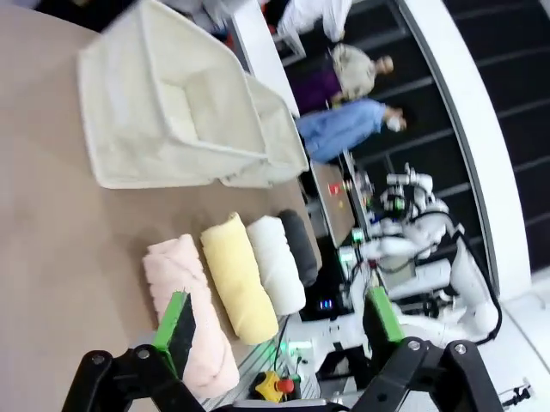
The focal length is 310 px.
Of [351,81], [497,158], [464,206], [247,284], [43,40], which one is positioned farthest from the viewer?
[464,206]

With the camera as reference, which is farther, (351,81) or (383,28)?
(383,28)

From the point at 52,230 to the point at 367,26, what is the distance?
16.973 ft

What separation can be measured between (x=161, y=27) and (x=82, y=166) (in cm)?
23.1

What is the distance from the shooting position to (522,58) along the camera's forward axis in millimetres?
3254

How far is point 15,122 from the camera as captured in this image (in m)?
0.25

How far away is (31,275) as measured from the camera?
235 millimetres

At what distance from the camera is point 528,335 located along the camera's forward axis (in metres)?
2.48

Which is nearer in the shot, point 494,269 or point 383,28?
point 494,269

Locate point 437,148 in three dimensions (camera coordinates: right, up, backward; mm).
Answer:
(2408, 928, -4099)

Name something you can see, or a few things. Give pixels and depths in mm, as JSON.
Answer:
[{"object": "yellow towel", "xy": [238, 275], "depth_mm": 490}, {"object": "pink towel", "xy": [207, 350], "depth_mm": 355}]

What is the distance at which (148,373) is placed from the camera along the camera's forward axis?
0.275 ft

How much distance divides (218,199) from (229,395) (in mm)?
465

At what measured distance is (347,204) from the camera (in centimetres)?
293.0

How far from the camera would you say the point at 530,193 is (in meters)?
3.43

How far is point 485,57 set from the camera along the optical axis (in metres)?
3.51

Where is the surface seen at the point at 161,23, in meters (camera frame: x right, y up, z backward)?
(-0.161, 0.269, -0.371)

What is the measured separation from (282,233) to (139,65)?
1.496 ft
